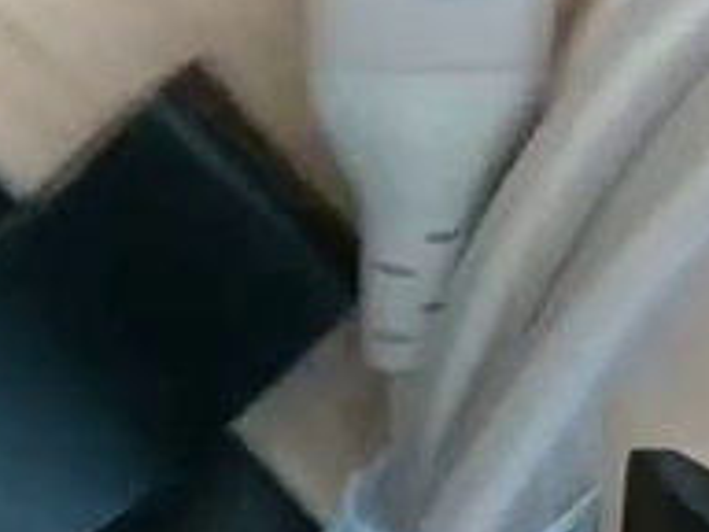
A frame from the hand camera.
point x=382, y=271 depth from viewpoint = 9.8 cm.
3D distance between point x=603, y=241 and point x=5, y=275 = 4.7 cm.
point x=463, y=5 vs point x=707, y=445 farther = Point x=707, y=445.
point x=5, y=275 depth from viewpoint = 9.5 cm.
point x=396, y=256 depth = 9.7 cm.
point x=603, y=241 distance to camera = 9.1 cm.
